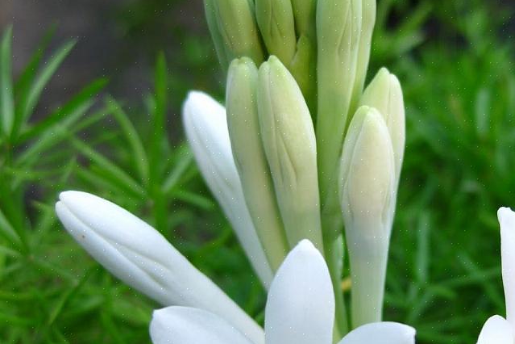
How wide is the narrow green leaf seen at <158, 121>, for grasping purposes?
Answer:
3 millimetres
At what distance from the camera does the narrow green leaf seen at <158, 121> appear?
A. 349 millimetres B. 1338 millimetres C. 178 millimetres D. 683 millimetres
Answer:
A
